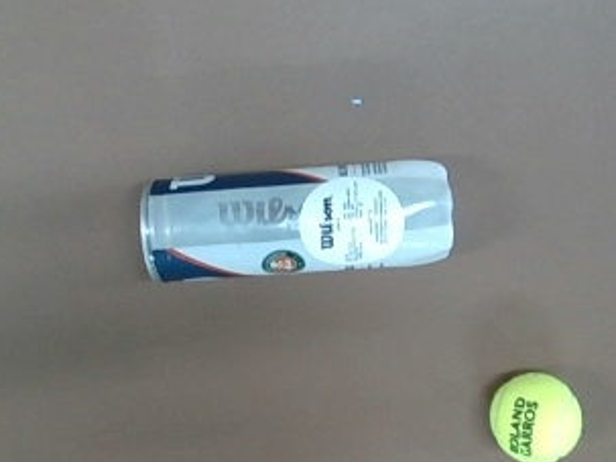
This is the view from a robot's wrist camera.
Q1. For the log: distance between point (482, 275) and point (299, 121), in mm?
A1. 184 millimetres.

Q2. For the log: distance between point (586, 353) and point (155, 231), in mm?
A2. 349 millimetres.

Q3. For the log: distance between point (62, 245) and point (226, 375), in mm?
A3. 164 millimetres.

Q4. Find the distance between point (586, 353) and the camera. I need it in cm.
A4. 61.7 centimetres.

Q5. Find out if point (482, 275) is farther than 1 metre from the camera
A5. No.

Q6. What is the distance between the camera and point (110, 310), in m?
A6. 0.626 metres.

